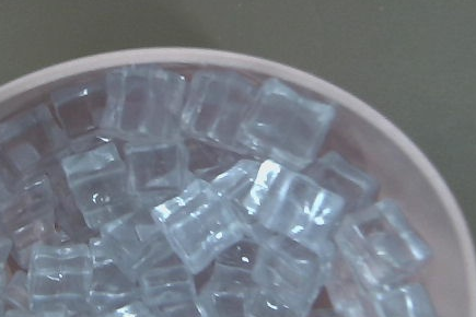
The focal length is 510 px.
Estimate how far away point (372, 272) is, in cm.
18.5
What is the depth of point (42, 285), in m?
0.189
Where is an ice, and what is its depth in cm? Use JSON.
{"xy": [293, 115], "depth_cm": 18.8}
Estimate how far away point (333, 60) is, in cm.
23.2
